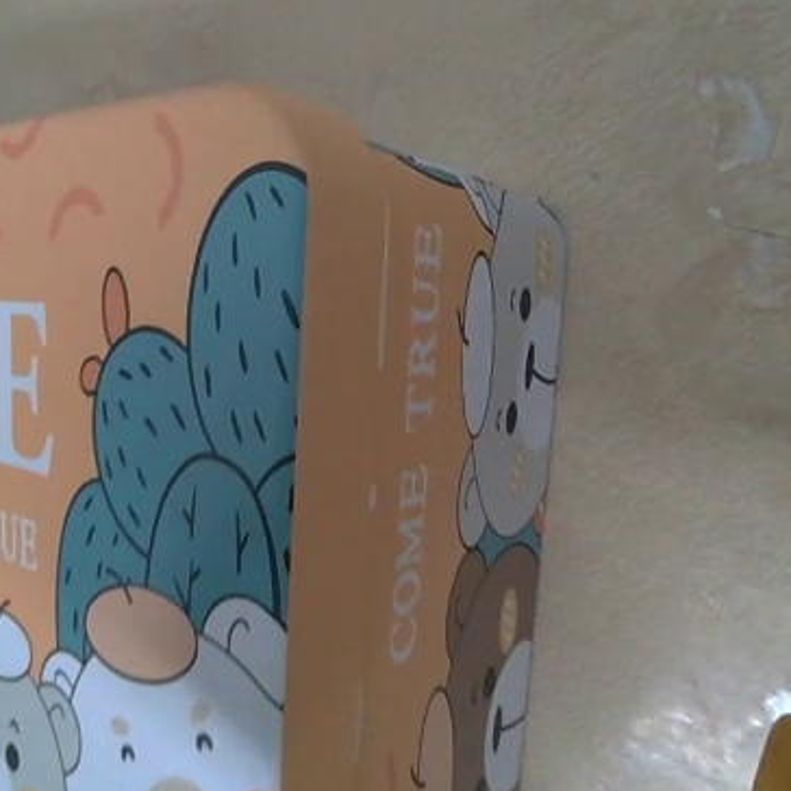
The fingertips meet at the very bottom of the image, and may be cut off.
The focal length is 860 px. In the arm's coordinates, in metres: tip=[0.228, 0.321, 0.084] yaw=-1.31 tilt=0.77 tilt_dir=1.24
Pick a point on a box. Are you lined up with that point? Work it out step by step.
Box: at (146, 407)
Where the gripper would land if it went straight down: (585, 617)
Error right in the picture ≈ -0.026 m
Error up in the picture ≈ 0.038 m
Picture right, in the arm's axes = (cos(yaw), sin(yaw)) = (cos(-1.31), sin(-1.31)) = (0.258, -0.966)
Picture up, in the arm's axes = (-sin(yaw), cos(yaw)) = (0.966, 0.258)
Move = error right × picture right + error up × picture up = -0.026 × (0.258, -0.966) + 0.038 × (0.966, 0.258) = (0.030, 0.035) m
Goal = tip + move = (0.228, 0.321) + (0.030, 0.035) = (0.258, 0.356) m
Distance to move = √(0.030² + 0.035²) = 0.046 m
Lined up (within 0.02 m)? 0.046 ≥ 0.02, so no
